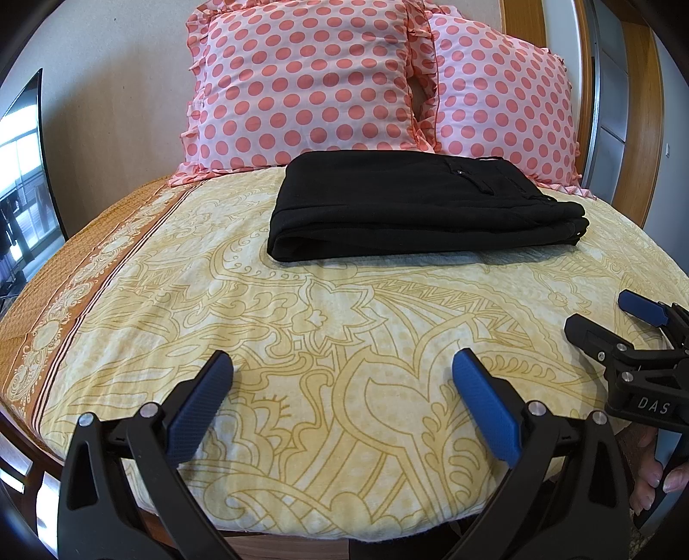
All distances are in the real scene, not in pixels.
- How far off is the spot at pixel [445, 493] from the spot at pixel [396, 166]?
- 12.7 inches
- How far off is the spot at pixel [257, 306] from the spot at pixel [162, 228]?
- 8.0 inches
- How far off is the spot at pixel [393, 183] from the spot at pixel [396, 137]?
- 9.0 inches
